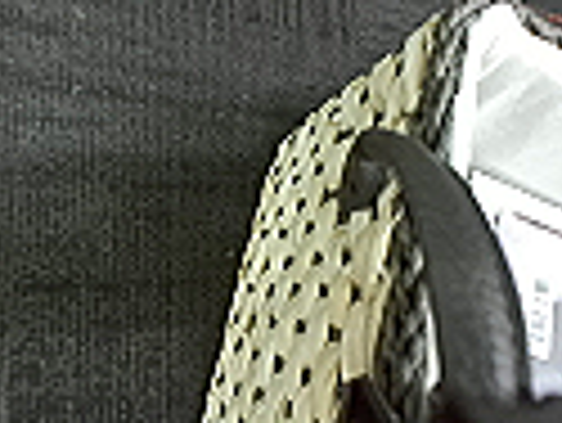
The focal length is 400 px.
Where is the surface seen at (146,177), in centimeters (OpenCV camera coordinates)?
(-8.6, -2.1, 26.7)

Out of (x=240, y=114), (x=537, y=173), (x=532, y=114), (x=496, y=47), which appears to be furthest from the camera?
(x=240, y=114)

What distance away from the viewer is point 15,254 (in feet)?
0.767

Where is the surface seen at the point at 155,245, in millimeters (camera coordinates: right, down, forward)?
(-79, 22, 261)

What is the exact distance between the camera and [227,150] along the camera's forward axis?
0.291 metres

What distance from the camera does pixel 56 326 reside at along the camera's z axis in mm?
234

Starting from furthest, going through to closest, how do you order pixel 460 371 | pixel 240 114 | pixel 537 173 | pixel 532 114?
pixel 240 114 → pixel 537 173 → pixel 532 114 → pixel 460 371

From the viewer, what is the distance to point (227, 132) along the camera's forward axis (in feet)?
0.963

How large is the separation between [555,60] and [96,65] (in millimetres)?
257

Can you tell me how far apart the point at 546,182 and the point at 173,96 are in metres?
0.252

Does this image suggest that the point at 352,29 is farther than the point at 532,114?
Yes

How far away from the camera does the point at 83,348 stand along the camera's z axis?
9.30 inches

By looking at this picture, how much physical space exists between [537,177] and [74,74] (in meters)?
0.297

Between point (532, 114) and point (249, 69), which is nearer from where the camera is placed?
point (532, 114)

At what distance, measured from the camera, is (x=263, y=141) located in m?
0.303

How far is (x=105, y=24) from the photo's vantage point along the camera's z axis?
276 millimetres

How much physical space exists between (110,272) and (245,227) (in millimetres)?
89

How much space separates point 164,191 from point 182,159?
2.5cm

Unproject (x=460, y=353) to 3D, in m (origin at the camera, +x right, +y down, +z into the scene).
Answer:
(0.034, 0.027, 0.073)

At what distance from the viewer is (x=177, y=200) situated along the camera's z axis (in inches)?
10.70

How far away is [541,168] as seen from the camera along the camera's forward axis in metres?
0.232

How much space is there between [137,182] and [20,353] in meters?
0.114

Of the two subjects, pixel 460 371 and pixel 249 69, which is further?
pixel 249 69
